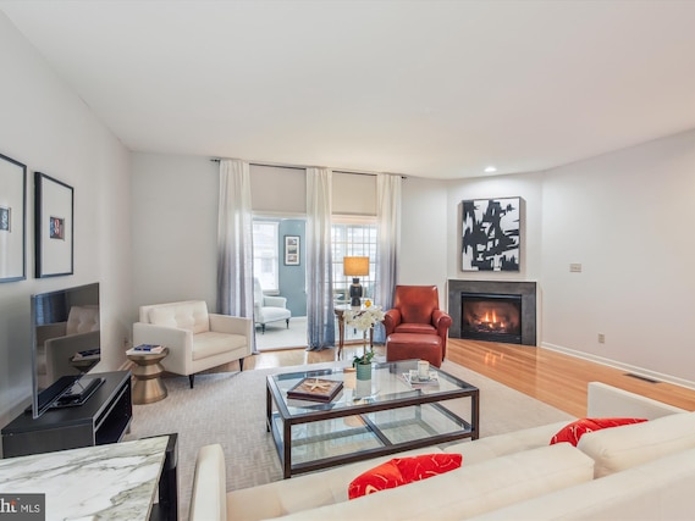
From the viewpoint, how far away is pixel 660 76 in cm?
248

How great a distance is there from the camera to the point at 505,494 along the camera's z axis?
2.89 ft

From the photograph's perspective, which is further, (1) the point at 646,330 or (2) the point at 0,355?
(1) the point at 646,330

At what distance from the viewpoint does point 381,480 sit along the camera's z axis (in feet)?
3.25

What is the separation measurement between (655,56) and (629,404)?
7.18 ft

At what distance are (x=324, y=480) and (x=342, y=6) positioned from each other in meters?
2.25

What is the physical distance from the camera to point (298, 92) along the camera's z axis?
2.79 metres

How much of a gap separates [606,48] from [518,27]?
658mm

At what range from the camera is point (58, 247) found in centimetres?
246

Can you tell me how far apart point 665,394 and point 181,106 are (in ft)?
17.3

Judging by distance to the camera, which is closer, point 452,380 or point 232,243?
point 452,380

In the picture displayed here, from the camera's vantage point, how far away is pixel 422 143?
13.1 ft

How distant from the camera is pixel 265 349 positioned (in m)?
5.04

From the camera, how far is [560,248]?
16.3 feet

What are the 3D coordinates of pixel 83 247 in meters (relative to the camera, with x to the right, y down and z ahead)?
(-2.22, -0.11, 2.97)

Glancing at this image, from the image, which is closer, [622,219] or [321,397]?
[321,397]

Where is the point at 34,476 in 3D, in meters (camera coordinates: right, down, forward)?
(-0.91, 0.63, 1.03)

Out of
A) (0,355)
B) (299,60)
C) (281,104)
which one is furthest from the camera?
(281,104)

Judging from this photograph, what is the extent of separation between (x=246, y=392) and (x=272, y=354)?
146 cm

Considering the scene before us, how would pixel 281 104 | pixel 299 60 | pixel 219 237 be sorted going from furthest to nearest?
pixel 219 237
pixel 281 104
pixel 299 60

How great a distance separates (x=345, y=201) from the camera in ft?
17.5

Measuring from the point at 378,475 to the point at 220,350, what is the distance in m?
3.03

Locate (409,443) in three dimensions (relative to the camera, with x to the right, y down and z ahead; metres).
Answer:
(0.38, 1.13, 2.14)
